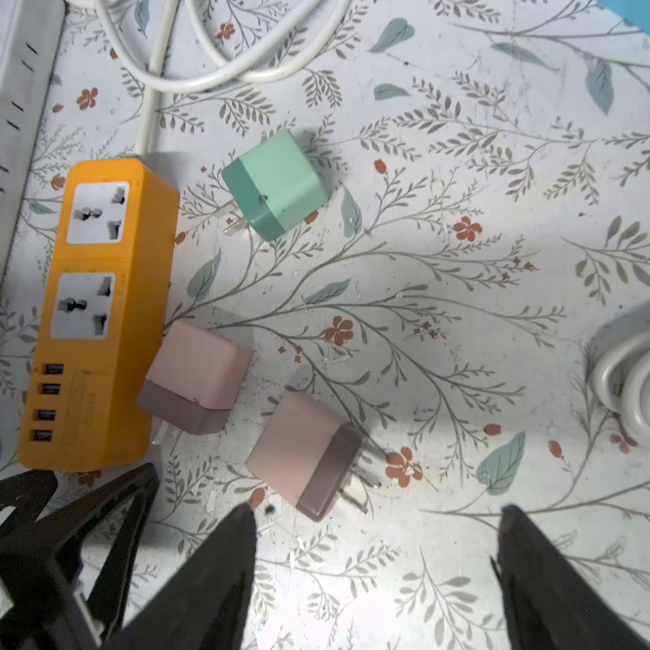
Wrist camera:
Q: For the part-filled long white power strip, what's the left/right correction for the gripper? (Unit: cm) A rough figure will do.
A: 25 centimeters left
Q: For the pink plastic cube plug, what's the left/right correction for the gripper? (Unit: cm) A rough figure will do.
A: 4 centimeters left
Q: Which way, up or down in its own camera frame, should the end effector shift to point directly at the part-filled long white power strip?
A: up
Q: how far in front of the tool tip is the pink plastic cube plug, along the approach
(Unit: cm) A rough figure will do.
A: 7 centimeters
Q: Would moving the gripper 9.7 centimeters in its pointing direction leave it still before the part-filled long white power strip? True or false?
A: true
